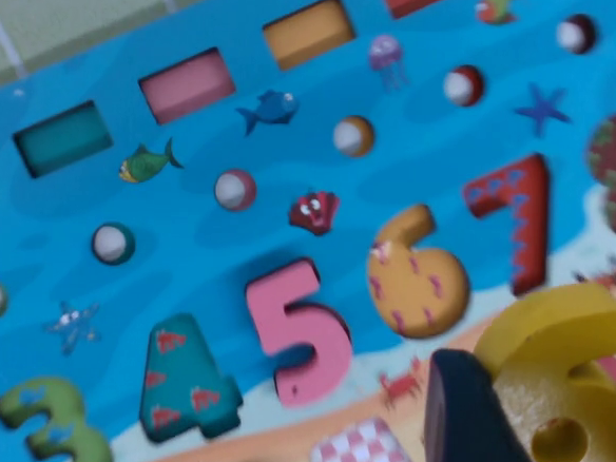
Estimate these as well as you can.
Let me know the depth of the spot at <199, 295>. In m, please. No need to be exact. Just the number.
Answer:
0.19
What's the as-the-crow-flies distance from the spot at <42, 303> to the spot at <435, 388>, in m? No need to be exact. Just the number.
Answer:
0.13
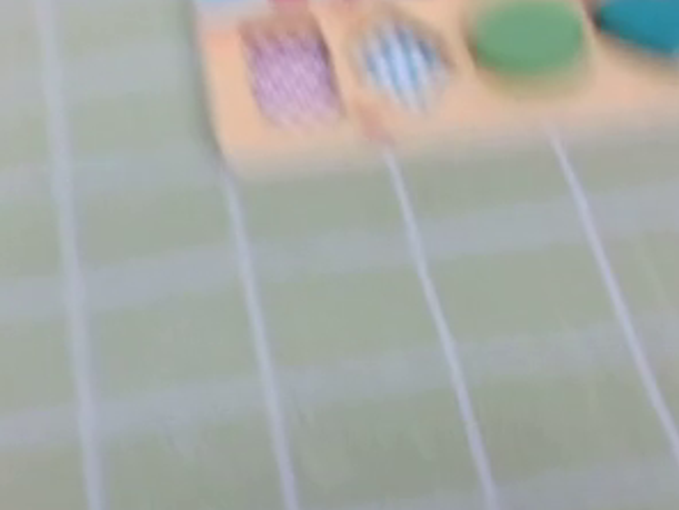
Let me know the depth of the spot at <221, 233>. In m, please. No need to be exact. Just the number.
Answer:
0.38
What's the as-the-crow-flies distance from the spot at <620, 329> to the spot at <342, 371>, in m? No need to be exact. Just the number.
Answer:
0.07
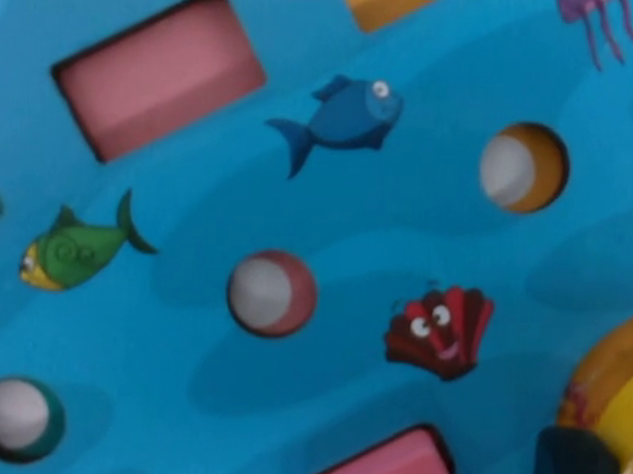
Let me know the depth of the spot at <182, 261>. In m, please. No need to be exact. Just the number.
Answer:
0.12
What's the as-the-crow-flies distance from the spot at <493, 271> to the spot at <182, 261>, in m? No need to be exact. Just the number.
Answer:
0.04
